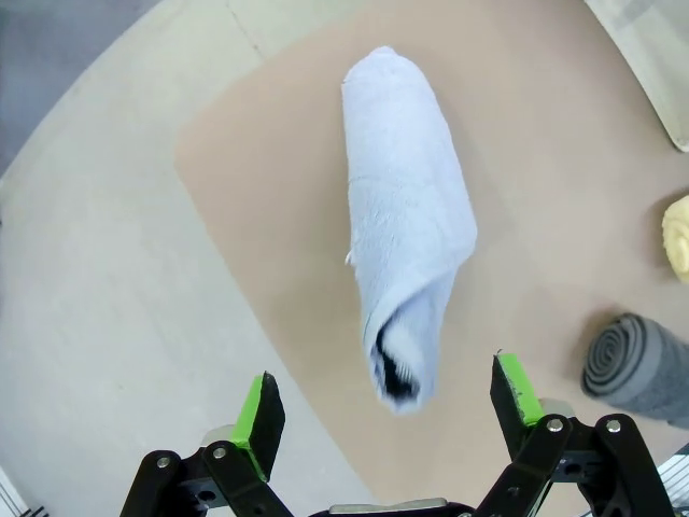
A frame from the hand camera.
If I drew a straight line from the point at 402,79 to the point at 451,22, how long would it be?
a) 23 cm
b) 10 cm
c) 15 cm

b

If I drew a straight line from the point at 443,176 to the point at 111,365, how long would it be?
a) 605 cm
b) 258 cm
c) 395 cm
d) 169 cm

d

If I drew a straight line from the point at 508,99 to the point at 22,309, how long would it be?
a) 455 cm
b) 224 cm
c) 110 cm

b

